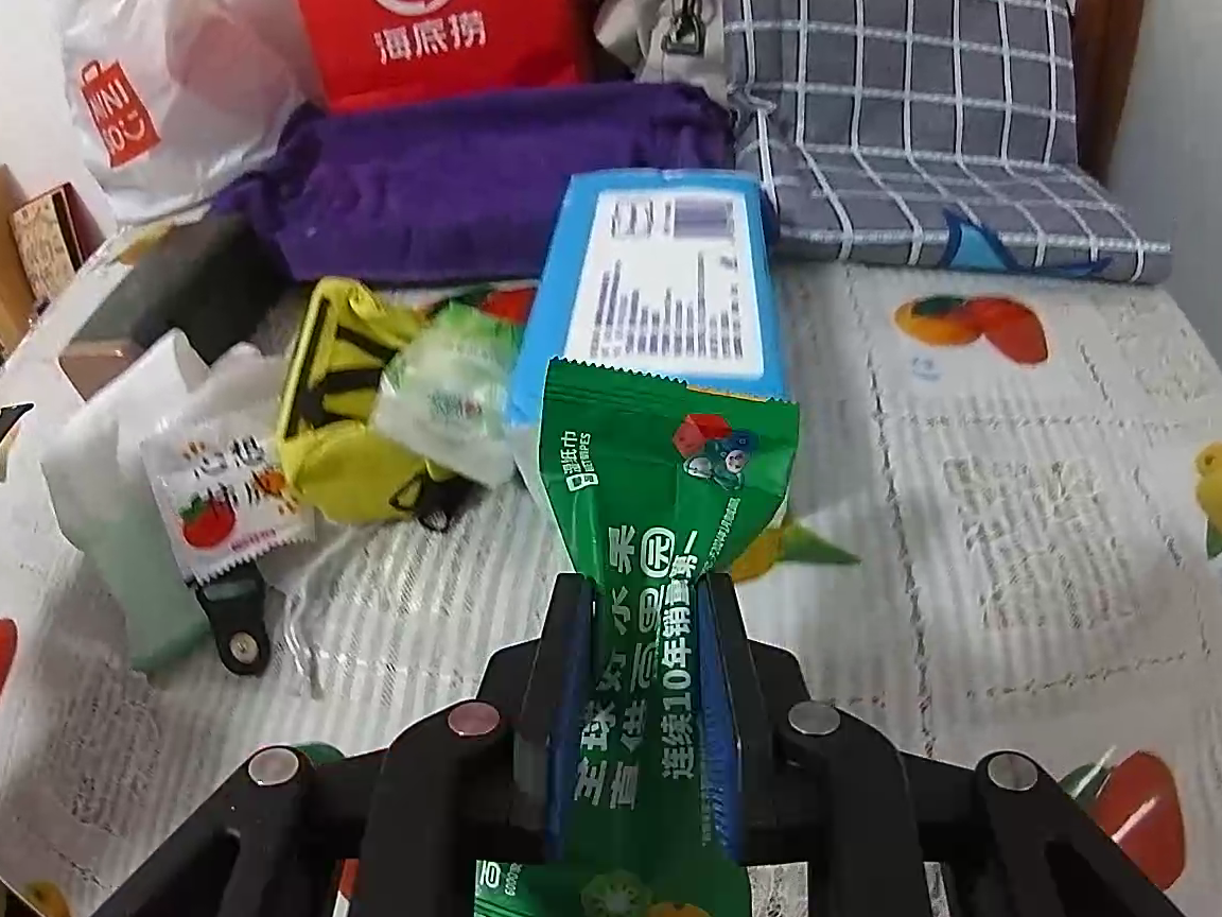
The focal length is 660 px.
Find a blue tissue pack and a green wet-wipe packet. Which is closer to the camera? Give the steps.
Blue tissue pack: pixel (661, 278), depth ~ 23.5 cm
Green wet-wipe packet: pixel (661, 490), depth ~ 12.1 cm
Comparison: 12.1 < 23.5
Answer: green wet-wipe packet
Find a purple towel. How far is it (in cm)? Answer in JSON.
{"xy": [472, 183], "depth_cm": 42.1}
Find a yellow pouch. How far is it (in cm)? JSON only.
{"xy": [343, 404], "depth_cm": 22.7}
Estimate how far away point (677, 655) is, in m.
0.11
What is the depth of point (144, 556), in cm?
20.1
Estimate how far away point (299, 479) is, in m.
0.21
